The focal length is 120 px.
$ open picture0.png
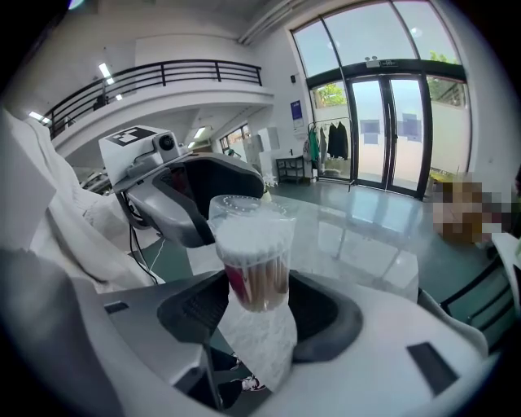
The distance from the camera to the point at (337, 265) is 0.32 m.
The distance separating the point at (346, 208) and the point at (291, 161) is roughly 1.94 m.
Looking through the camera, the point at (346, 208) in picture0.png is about 1.75 m away.
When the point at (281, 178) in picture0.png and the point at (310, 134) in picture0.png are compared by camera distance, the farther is the point at (281, 178) in picture0.png.
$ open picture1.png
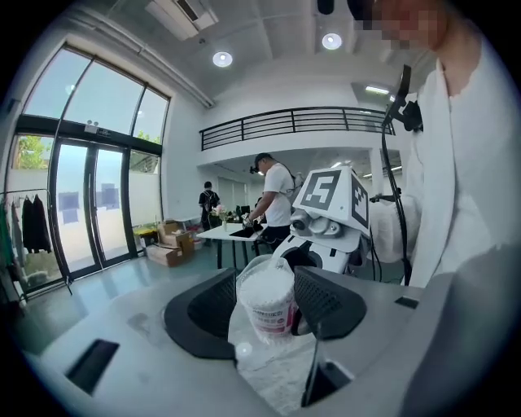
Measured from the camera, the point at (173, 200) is 2.79 m away.
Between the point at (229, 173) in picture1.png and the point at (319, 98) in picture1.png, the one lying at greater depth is the point at (229, 173) in picture1.png.
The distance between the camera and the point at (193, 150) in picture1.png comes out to 3.36 m.
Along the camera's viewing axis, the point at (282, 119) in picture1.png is 2.97 m out.
